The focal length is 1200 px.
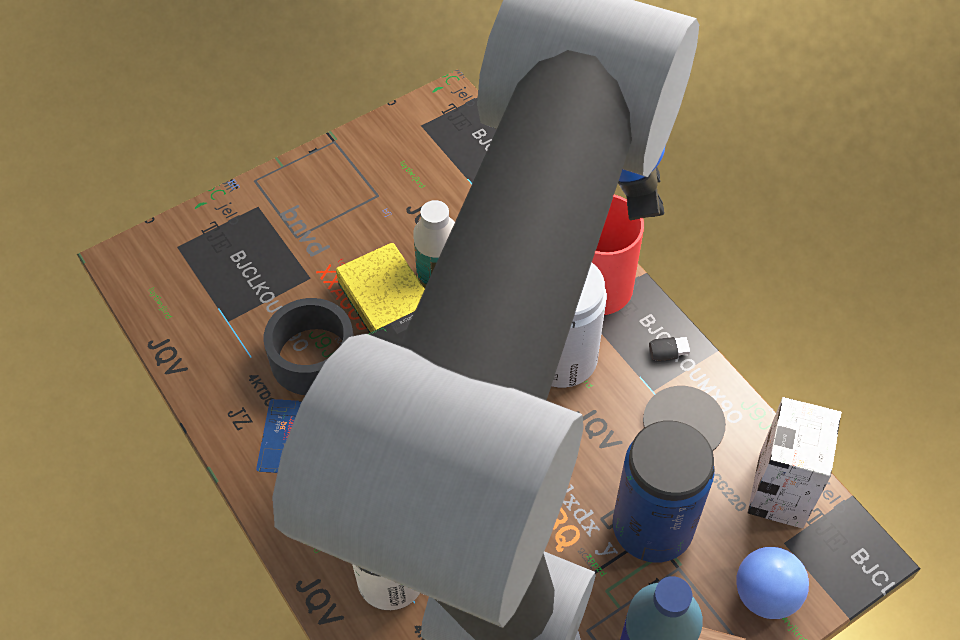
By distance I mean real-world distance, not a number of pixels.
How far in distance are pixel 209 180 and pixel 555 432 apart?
7.343 ft

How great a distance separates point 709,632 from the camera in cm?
109.6

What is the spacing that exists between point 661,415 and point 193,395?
501 mm

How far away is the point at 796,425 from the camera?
112.9 cm

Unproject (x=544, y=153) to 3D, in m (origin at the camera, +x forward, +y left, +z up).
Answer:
(0.670, -0.036, 0.093)

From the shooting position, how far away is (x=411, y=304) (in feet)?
4.319

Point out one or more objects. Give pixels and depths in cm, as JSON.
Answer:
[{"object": "ball", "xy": [772, 583], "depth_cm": 110.2}]

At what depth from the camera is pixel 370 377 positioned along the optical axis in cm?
54.3

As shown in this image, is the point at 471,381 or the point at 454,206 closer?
the point at 471,381

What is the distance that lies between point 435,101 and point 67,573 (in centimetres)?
117.8

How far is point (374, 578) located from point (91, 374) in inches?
57.52

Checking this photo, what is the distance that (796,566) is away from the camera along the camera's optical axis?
111.3 centimetres

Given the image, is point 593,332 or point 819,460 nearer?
point 819,460

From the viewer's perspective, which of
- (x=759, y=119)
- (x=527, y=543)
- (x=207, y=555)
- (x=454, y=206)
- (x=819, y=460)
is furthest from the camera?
(x=759, y=119)

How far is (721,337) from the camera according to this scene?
2412 mm

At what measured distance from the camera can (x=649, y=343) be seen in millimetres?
1312

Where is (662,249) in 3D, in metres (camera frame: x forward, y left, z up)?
(2.535, -0.386, 0.149)

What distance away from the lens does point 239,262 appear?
4.551 ft
